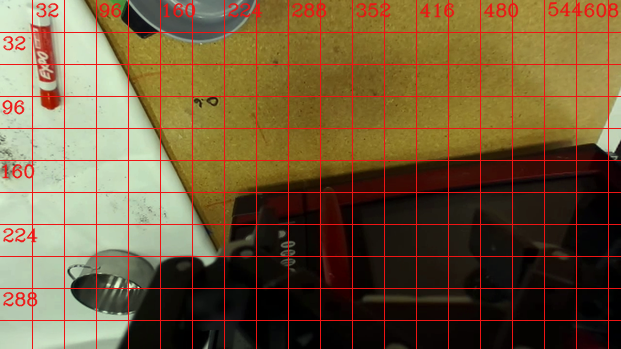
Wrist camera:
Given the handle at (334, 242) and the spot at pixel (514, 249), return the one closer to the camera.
The spot at pixel (514, 249)
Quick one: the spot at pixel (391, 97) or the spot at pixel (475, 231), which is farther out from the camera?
The spot at pixel (391, 97)
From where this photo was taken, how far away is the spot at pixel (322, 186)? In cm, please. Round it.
53cm
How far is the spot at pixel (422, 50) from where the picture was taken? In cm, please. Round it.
41cm
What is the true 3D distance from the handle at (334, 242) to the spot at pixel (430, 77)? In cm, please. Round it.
23cm
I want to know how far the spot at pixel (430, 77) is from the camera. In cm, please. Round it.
43cm
